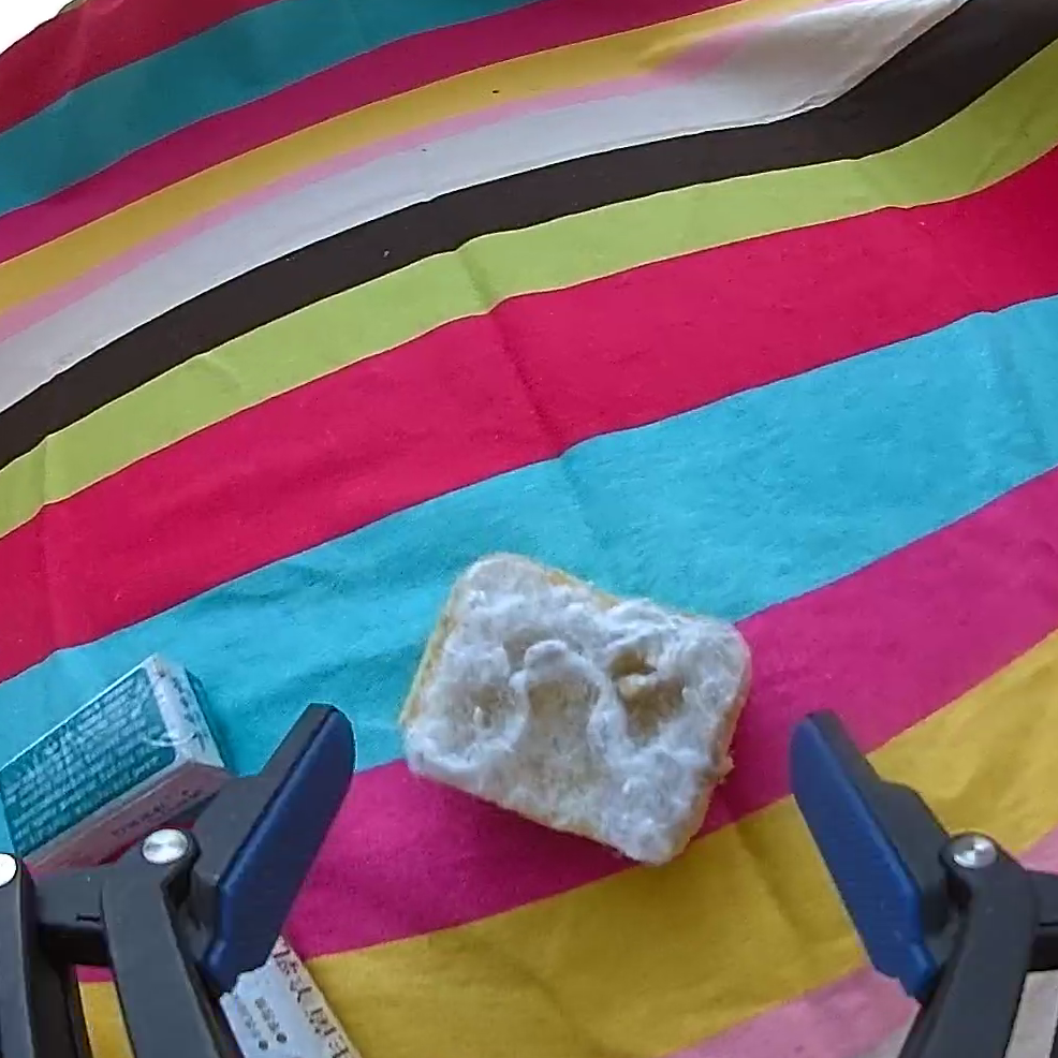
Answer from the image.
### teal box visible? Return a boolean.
True

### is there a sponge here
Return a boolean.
True

